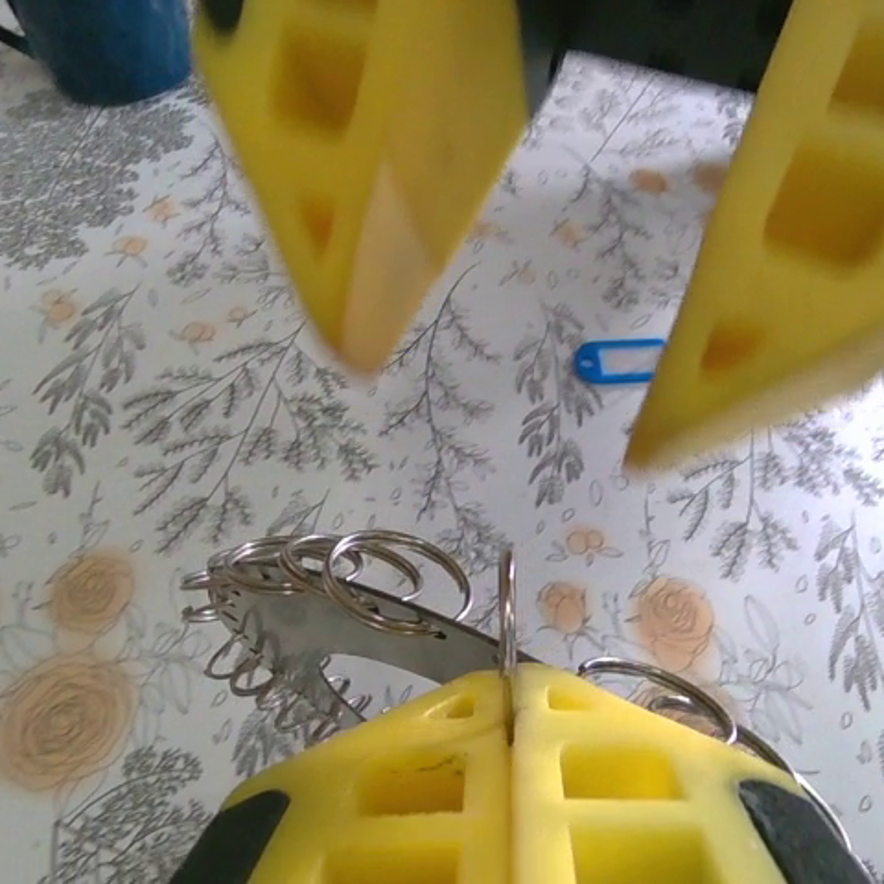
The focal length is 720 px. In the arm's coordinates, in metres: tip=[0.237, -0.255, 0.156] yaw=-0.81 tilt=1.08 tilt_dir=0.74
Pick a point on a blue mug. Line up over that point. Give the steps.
Blue mug: at (107, 50)
Spot straight below the gripper: (500, 846)
Gap right in the picture: about -0.206 m
Gap up in the picture: about 0.361 m
Picture right, in the arm's axes = (cos(yaw), sin(yaw)) = (cos(-0.81), sin(-0.81)) = (0.689, -0.724)
Picture up, in the arm's axes = (-sin(yaw), cos(yaw)) = (0.724, 0.689)
Move = gap right * picture right + gap up * picture up = -0.206 * (0.689, -0.724) + 0.361 * (0.724, 0.689) = (0.119, 0.398) m
Goal = tip + move = (0.237, -0.255) + (0.119, 0.398) = (0.356, 0.143) m
Length of the move = sqrt(0.119^2 + 0.398^2) = 0.415 m
Lined up before moving (within 0.02 m)? 0.415 >= 0.02, so no
